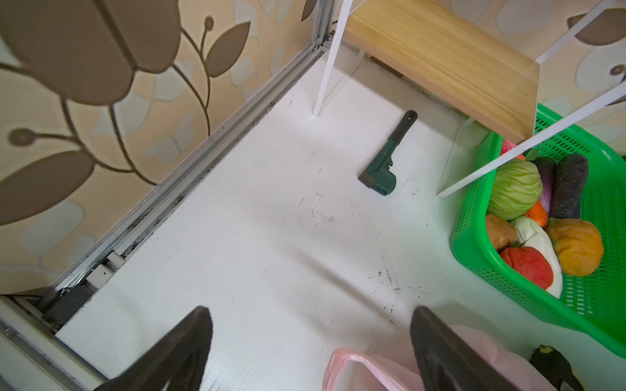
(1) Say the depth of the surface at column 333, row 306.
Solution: 309 millimeters
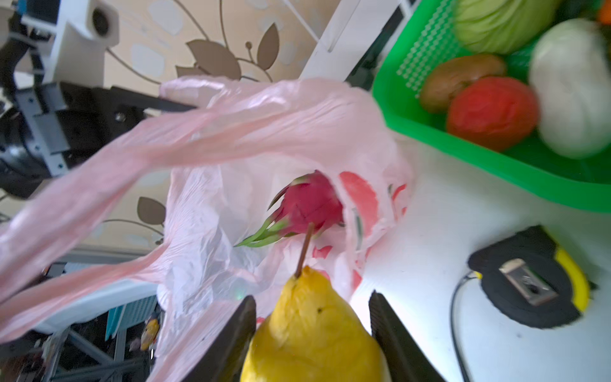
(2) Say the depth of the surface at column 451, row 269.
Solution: 248 millimeters
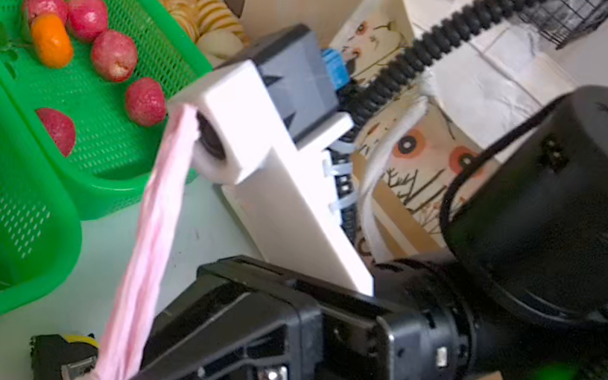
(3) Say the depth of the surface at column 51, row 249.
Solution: 372 millimeters
